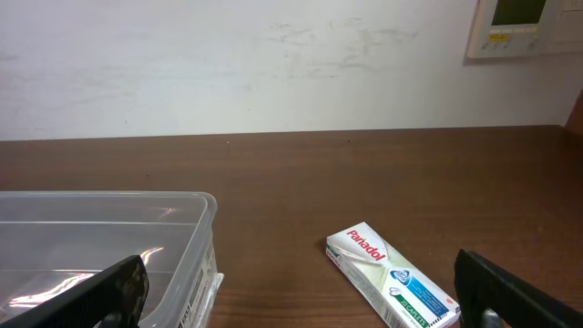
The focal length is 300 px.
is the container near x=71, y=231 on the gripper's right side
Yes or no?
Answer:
no
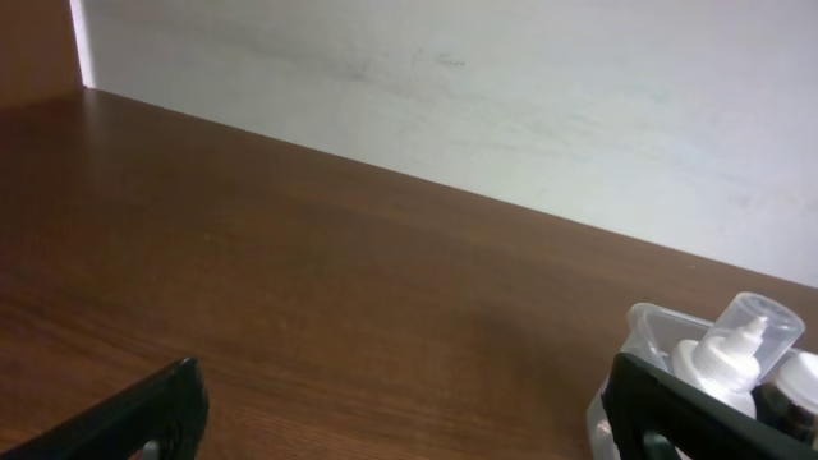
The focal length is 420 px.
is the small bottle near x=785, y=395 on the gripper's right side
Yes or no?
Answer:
yes
